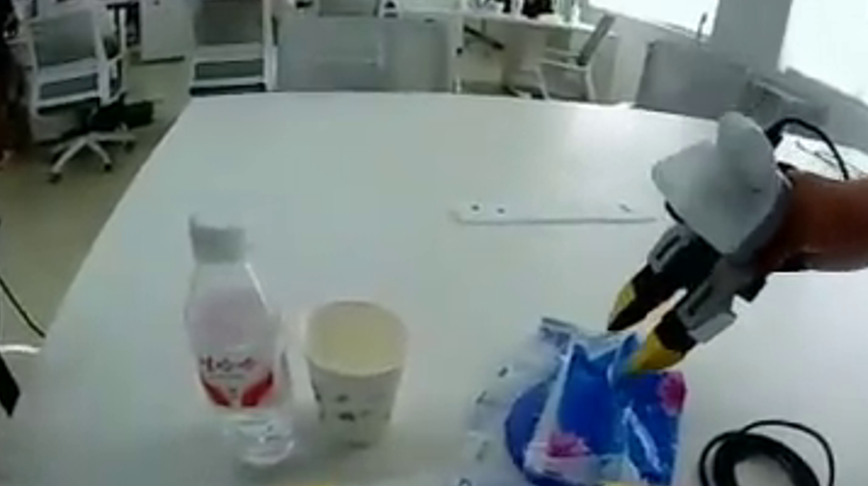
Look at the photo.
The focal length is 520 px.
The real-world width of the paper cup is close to 5 centimeters.
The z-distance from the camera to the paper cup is 34 centimeters.
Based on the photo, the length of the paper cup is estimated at 10 centimeters.
